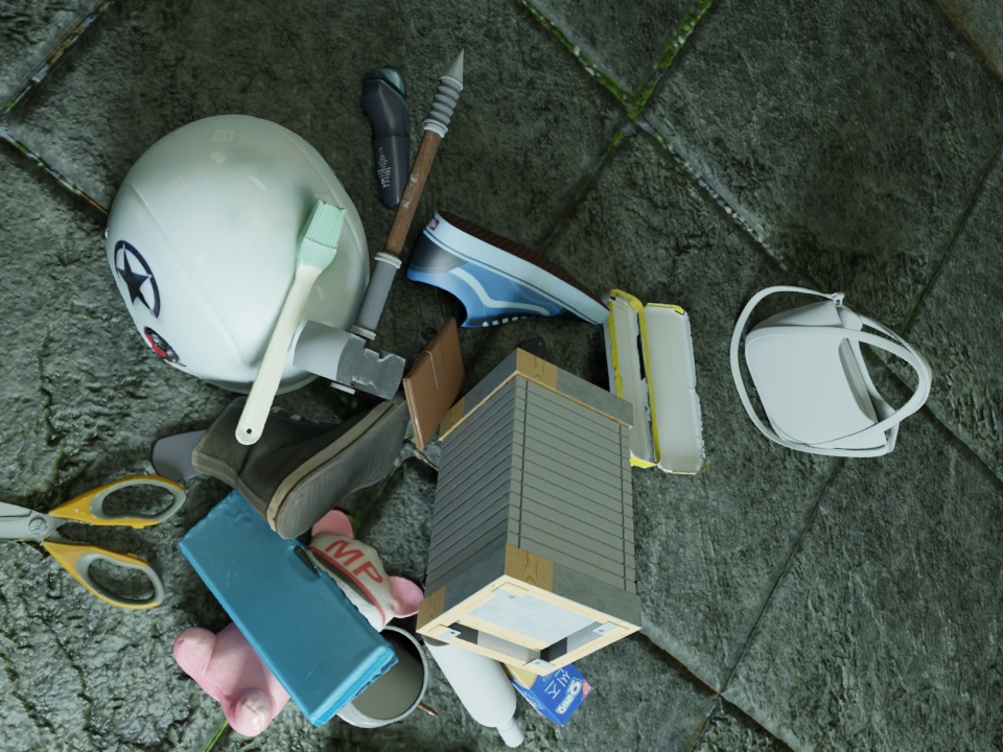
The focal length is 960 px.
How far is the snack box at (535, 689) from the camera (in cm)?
100.7
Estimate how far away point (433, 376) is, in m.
0.963
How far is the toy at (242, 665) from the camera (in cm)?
89.5
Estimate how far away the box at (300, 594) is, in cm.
84.8
